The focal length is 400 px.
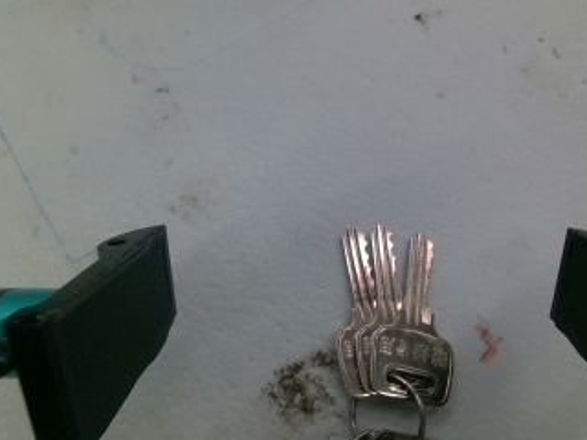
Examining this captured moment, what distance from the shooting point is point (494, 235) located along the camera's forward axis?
129mm

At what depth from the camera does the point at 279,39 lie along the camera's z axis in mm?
173

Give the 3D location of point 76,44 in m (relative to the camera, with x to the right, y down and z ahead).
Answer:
(-0.096, -0.077, 0.182)

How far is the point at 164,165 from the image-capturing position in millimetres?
152

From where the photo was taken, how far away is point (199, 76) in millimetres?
169

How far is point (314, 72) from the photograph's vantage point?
164mm

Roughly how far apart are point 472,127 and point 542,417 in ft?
0.33

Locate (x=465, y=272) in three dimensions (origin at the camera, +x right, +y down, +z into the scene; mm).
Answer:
(55, 17, 125)

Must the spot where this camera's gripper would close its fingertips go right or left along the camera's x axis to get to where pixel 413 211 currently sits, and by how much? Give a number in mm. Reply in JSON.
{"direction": "right", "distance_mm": 23}

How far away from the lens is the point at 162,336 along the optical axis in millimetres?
91

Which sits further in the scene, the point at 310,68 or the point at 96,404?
the point at 310,68

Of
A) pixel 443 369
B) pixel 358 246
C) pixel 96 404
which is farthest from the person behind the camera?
pixel 358 246

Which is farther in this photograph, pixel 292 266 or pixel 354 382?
pixel 292 266

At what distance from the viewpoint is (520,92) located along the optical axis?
151mm

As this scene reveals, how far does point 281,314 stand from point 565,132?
12.4 cm

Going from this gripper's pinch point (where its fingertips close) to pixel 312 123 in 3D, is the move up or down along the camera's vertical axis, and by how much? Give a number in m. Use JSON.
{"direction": "up", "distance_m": 0.045}

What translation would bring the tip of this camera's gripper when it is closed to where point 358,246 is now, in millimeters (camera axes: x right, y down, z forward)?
(4, 1, 18)

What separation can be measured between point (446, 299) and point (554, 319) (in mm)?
34

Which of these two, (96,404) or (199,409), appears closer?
(96,404)

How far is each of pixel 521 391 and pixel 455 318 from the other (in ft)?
0.09

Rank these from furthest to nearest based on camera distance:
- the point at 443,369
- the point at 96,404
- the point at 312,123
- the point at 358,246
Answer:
the point at 312,123
the point at 358,246
the point at 443,369
the point at 96,404

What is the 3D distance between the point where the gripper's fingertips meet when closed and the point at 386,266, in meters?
0.02

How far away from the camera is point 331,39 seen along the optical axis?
0.17 metres

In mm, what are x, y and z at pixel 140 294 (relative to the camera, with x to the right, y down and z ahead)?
(-31, 15, 82)

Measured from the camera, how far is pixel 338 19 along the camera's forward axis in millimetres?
175

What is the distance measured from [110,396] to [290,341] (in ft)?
0.20

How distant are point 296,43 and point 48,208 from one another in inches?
4.60
